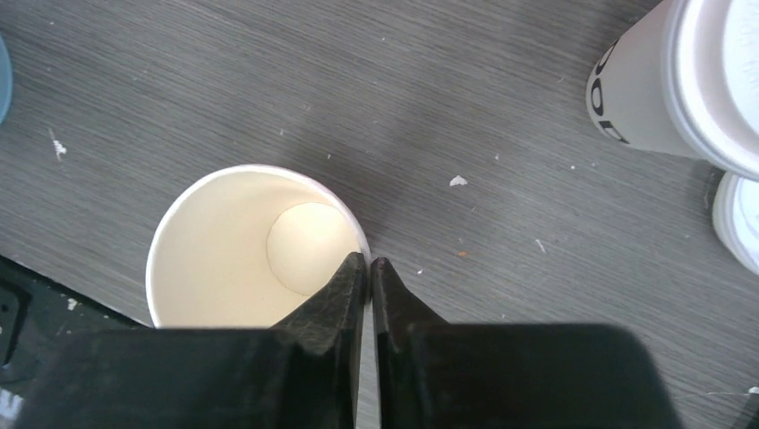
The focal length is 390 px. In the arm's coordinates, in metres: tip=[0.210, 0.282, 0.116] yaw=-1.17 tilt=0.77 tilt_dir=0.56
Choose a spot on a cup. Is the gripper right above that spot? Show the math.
Cup: pixel (260, 232)
Where the gripper would land: (393, 229)
Gap right in the image ≈ -0.064 m
Gap up in the image ≈ 0.004 m
Image right, in the arm's axes = (cos(yaw), sin(yaw)) = (cos(-1.17), sin(-1.17)) = (0.390, -0.921)
Image up, in the arm's axes = (-sin(yaw), cos(yaw)) = (0.921, 0.390)
Move = gap right × image right + gap up × image up = -0.064 × (0.390, -0.921) + 0.004 × (0.921, 0.390) = (-0.021, 0.061) m
Goal = tip + move = (0.210, 0.282) + (-0.021, 0.061) = (0.189, 0.343) m
Length of the move = √((-0.021)² + 0.061²) = 0.065 m
Lined up (within 0.02 m)? 0.065 ≥ 0.02, so no
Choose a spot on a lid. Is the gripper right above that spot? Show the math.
Lid: pixel (710, 53)
Where the gripper would land: (393, 229)
Gap right in the image ≈ 0.105 m
Gap up in the image ≈ 0.071 m
Image right, in the arm's axes = (cos(yaw), sin(yaw)) = (cos(-1.17), sin(-1.17)) = (0.390, -0.921)
Image up, in the arm's axes = (-sin(yaw), cos(yaw)) = (0.921, 0.390)
Move = gap right × image right + gap up × image up = 0.105 × (0.390, -0.921) + 0.071 × (0.921, 0.390) = (0.106, -0.069) m
Goal = tip + move = (0.210, 0.282) + (0.106, -0.069) = (0.316, 0.213) m
Length of the move = √(0.106² + (-0.069)²) = 0.126 m
Lined up (within 0.02 m)? 0.126 ≥ 0.02, so no
